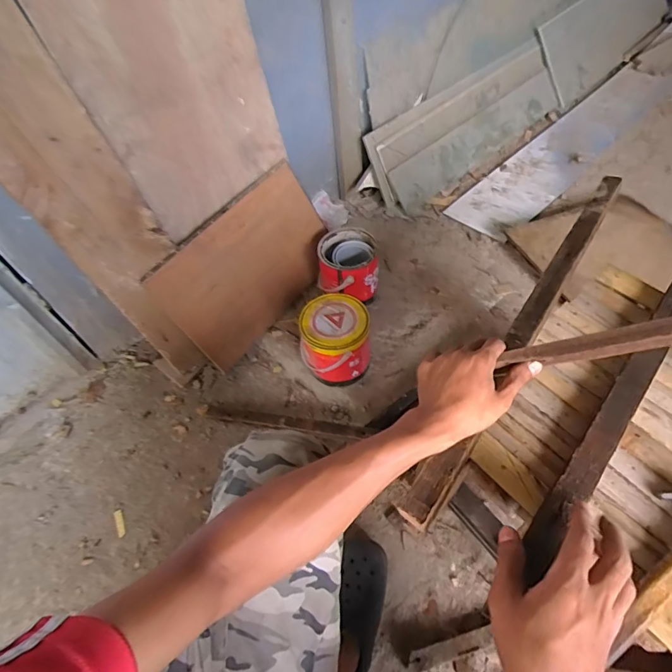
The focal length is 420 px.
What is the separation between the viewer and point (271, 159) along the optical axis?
103.7cm

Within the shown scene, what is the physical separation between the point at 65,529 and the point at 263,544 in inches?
28.97

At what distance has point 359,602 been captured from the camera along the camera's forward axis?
0.69 m

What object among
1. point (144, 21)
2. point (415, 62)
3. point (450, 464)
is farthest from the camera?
point (415, 62)

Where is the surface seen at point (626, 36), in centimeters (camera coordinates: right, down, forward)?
(120.2, -123.8, 173.1)

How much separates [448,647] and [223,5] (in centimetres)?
124.2

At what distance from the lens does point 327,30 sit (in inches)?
40.41

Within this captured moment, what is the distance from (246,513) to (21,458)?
85.5 cm

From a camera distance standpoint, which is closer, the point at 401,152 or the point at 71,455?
the point at 71,455

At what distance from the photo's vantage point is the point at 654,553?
15.46 inches

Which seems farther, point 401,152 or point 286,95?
point 401,152

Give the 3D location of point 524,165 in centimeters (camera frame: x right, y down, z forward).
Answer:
(63.4, -57.4, 140.8)

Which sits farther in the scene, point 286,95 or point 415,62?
point 415,62

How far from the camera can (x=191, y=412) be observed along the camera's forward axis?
1.00 meters

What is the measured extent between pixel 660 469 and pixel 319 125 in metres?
1.11

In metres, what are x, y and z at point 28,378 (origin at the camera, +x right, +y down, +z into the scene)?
(-0.713, 0.097, 0.970)

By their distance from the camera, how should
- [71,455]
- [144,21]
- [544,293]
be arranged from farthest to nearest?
[71,455]
[144,21]
[544,293]

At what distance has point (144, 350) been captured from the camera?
1.09 metres

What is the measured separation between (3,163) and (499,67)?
145.7 cm

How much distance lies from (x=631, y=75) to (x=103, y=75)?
1915 millimetres

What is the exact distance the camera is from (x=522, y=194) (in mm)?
1310

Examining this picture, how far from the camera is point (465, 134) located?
1.39 metres

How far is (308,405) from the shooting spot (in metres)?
0.99
